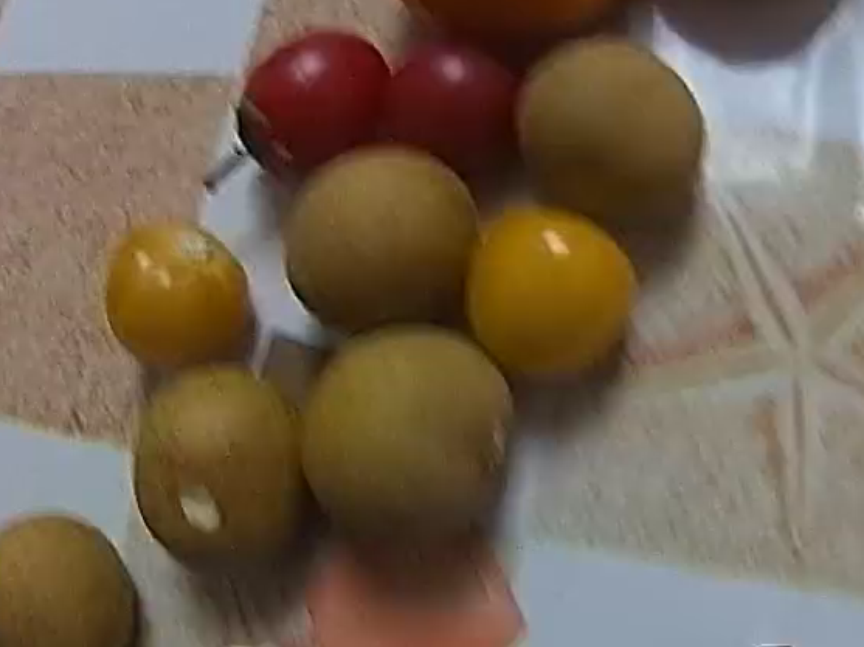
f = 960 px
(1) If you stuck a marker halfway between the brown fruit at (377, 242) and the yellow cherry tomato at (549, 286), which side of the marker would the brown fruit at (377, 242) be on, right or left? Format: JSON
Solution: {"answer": "left"}
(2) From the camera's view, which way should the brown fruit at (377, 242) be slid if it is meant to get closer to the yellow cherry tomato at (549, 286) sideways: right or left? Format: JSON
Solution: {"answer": "right"}
